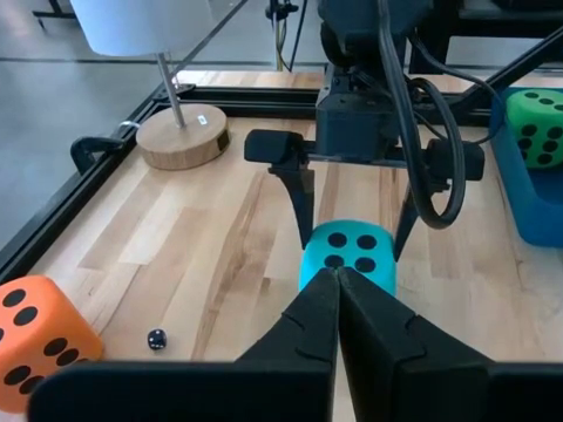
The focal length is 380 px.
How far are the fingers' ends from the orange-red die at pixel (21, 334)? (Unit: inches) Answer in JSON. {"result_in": 11.5}
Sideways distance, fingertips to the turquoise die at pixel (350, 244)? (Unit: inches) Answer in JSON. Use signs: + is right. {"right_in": 1.2}
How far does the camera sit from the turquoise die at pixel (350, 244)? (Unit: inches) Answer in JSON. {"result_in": 13.0}
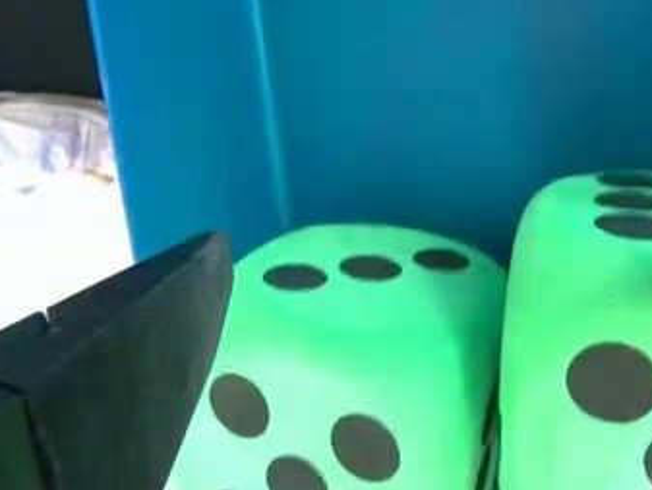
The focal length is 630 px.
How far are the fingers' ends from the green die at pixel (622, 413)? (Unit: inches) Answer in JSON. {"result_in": 1.7}
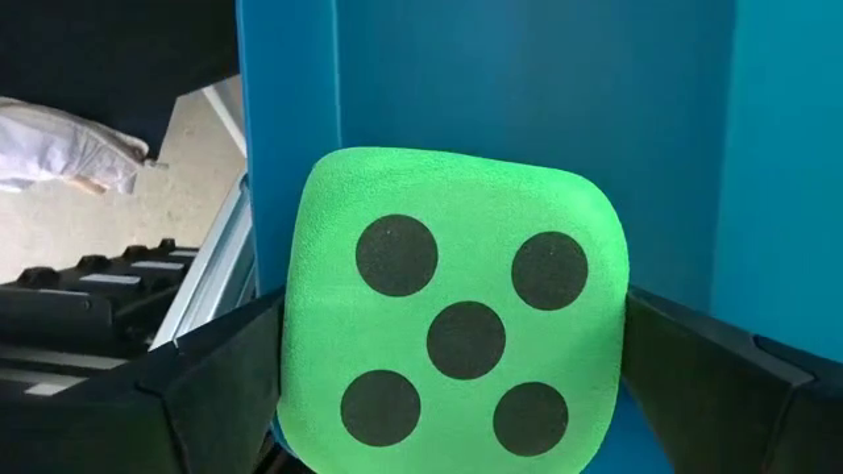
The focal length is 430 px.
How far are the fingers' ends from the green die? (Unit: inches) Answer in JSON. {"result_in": 0.8}
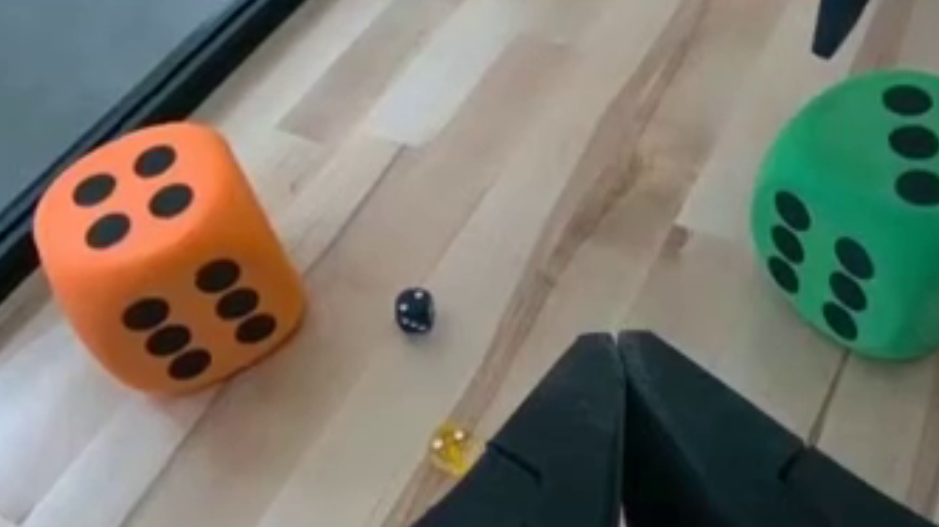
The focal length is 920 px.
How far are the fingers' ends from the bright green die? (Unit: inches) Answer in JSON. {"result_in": 8.8}
